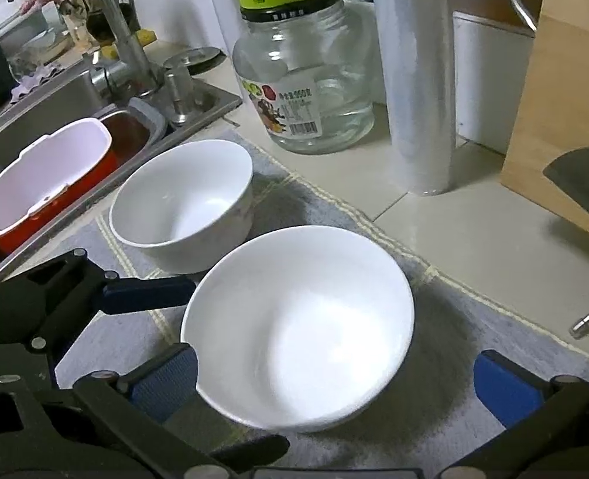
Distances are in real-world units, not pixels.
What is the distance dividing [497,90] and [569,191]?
0.432ft

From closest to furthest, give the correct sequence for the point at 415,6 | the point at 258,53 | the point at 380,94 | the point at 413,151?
the point at 415,6, the point at 413,151, the point at 258,53, the point at 380,94

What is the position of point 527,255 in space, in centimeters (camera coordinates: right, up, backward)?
(14.7, -0.9, -24.7)

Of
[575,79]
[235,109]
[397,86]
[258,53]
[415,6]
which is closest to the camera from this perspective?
[575,79]

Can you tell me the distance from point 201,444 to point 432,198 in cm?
22.4

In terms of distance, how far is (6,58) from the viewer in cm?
83.3

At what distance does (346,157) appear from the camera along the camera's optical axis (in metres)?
0.356

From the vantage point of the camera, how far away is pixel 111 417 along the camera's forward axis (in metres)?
0.073

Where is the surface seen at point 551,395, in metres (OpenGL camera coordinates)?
(0.058, -0.036, -0.082)

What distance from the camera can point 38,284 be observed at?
0.641 ft

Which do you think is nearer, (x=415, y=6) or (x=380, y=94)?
(x=415, y=6)

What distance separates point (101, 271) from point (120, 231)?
0.218 feet

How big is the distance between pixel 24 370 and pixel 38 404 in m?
0.102

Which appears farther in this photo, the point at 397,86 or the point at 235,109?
the point at 235,109

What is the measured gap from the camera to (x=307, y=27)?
0.291 meters

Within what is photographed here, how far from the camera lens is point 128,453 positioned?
64 mm

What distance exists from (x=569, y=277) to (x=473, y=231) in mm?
72

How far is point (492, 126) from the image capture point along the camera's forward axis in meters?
0.306

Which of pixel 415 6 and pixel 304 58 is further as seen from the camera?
pixel 304 58

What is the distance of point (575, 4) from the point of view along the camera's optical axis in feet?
0.481

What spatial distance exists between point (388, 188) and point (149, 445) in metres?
0.281

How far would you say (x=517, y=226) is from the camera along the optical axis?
26.4 centimetres

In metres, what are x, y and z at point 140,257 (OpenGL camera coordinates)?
(-0.122, -0.014, -0.329)
